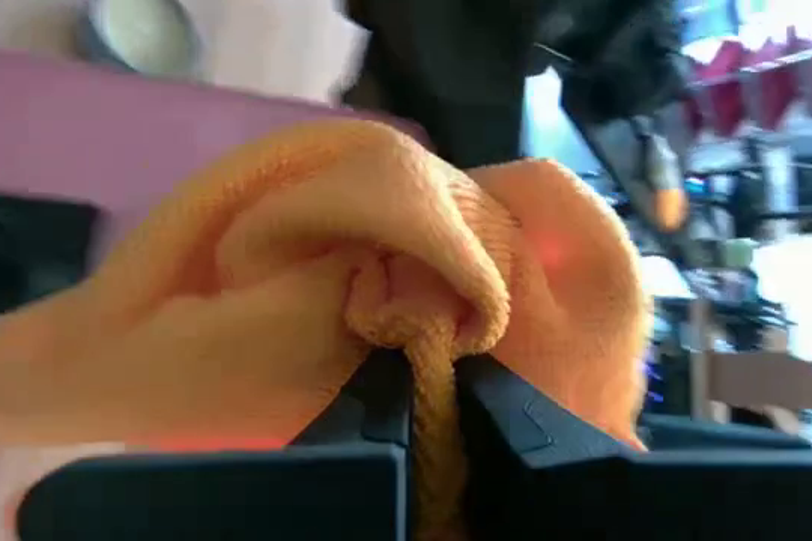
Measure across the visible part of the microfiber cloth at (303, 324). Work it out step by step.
Actual size ≈ 6.6 cm
Opposite edges: (278, 440), (347, 121)
Apparent size = √((347 − 278)² + (440 − 121)²) = 326 px
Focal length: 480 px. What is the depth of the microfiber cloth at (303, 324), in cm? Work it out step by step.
Distance = focal length × actual size ÷ apparent size = 480 × 6.6 ÷ 326 = 9.7 cm
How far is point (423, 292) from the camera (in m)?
0.088
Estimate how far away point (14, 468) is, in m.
0.235
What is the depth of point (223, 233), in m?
0.101
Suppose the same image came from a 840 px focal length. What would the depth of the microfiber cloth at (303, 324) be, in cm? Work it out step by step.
Distance = focal length × actual size ÷ apparent size = 840 × 6.6 ÷ 326 = 17.0 cm
